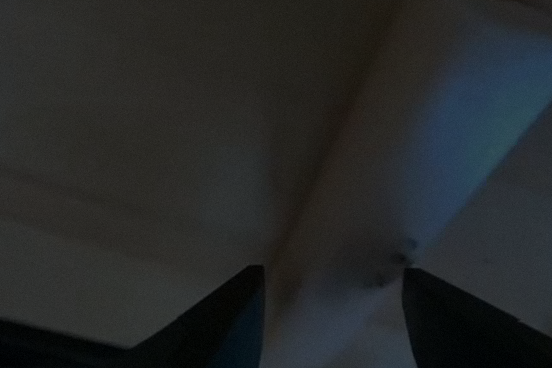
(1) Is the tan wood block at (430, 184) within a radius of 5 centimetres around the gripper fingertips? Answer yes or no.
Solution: Yes
